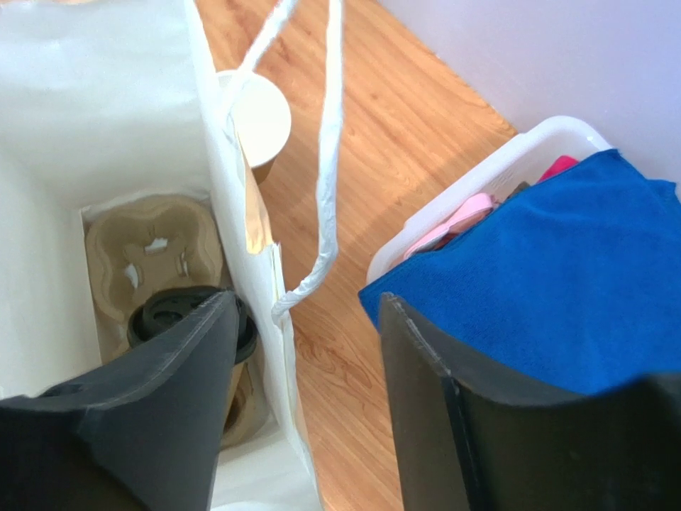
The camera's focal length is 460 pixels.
Prompt: Give me the depth of the spot at (64, 166). Reply in plain English.
Response: The camera is separated from the spot at (64, 166) by 0.283 m.

Prompt: How much deeper does the bag @ (20, 169) sit in the image than the spot at (585, 406)? Reply in plain English.
Response: From the camera, the bag @ (20, 169) is more distant than the spot at (585, 406) by 0.213 m.

Prompt: the depth at the cardboard carrier @ (148, 250)? Reply in plain English.
Response: The camera is separated from the cardboard carrier @ (148, 250) by 0.414 m.

Prompt: Would you say the spot at (304, 350) is behind the spot at (28, 73), depth-wise, from the camera's view?
Response: Yes.

Prompt: how far is the bag @ (20, 169) from the spot at (28, 73) in real life
Reply in plain English.
Response: The real-world distance between the spot at (28, 73) and the bag @ (20, 169) is approximately 0.081 m.

Prompt: What's the depth of the spot at (659, 195) in this frame? Reply in plain English.
Response: From where the picture was taken, the spot at (659, 195) is about 0.400 m away.

